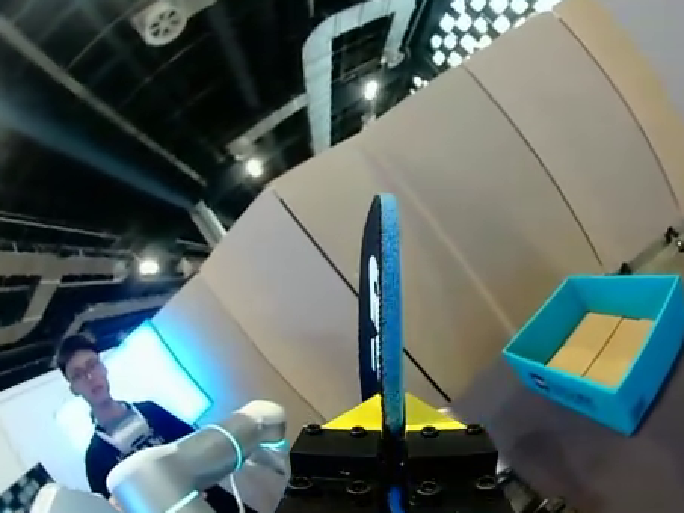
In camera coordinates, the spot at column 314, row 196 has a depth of 172.1 centimeters.
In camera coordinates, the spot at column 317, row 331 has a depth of 179.3 centimeters.
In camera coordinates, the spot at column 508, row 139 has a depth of 166.8 centimeters.
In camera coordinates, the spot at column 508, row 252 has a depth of 177.4 centimeters.
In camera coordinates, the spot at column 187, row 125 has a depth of 469.7 centimeters.
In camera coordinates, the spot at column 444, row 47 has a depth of 437.0 centimeters.
